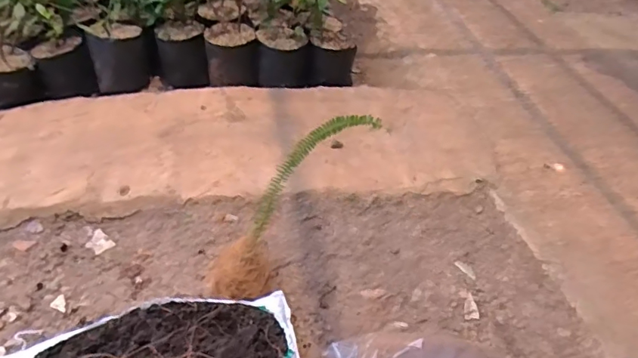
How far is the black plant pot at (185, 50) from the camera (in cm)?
153.1
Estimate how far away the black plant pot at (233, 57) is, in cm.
152.3
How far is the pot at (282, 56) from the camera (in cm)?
151.8
